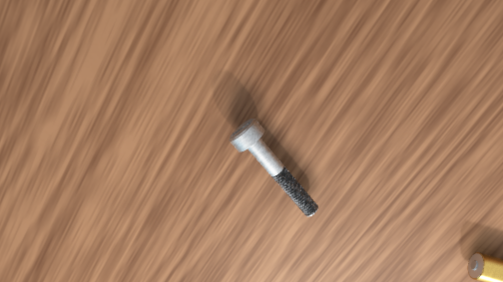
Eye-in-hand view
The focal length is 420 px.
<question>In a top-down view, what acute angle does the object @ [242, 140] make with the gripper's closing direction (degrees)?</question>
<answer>53</answer>
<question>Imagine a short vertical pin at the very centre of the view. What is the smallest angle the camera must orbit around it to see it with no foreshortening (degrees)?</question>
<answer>68</answer>
